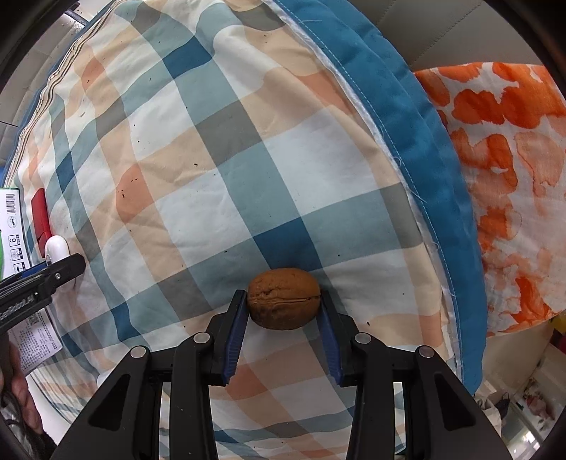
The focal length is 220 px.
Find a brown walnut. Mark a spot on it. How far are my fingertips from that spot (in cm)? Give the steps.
Where the fingertips would meet: pixel (282, 298), depth: about 12.9 cm
Brown walnut: pixel (283, 298), depth: about 10.2 cm
Forward = object depth - fingertip depth = 10.2 - 12.9 = -2.7 cm
Right of the fingertips: about 0.0 cm
Down from the fingertips: about -0.7 cm
Total distance = sqrt(forward^2 + right^2 + down^2) = sqrt((-2.7)^2 + 0.0^2 + (-0.7)^2) = 2.8 cm
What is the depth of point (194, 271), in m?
0.123
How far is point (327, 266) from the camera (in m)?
0.120
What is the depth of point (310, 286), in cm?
10.7
